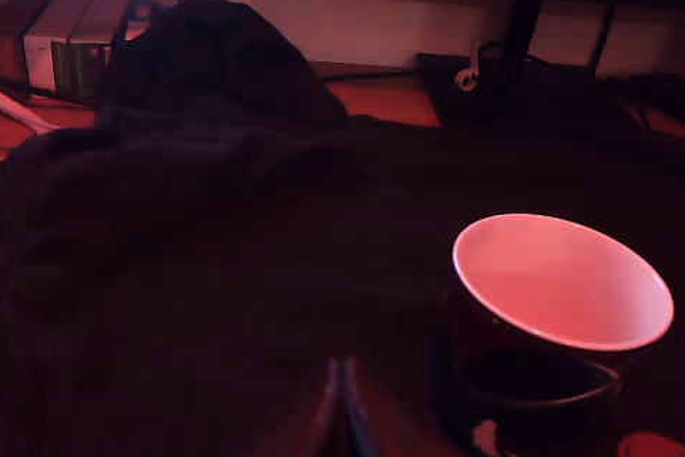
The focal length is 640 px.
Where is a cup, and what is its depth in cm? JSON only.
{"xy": [553, 303], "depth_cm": 29.0}
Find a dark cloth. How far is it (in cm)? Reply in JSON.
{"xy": [90, 323], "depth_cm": 30.2}
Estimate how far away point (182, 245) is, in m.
0.355
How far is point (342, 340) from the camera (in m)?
0.307
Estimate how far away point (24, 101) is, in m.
0.567
